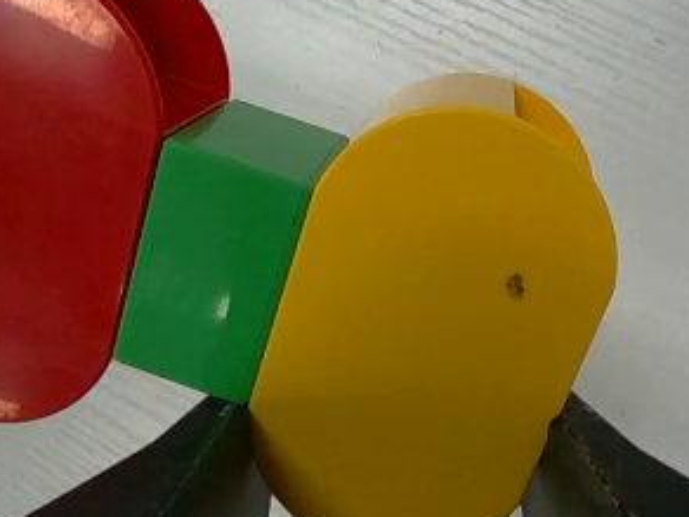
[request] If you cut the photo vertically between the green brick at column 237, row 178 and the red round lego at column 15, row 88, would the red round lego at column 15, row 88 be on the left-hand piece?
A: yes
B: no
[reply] A: yes
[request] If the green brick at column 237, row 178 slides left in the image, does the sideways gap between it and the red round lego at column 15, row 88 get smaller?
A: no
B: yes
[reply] B: yes
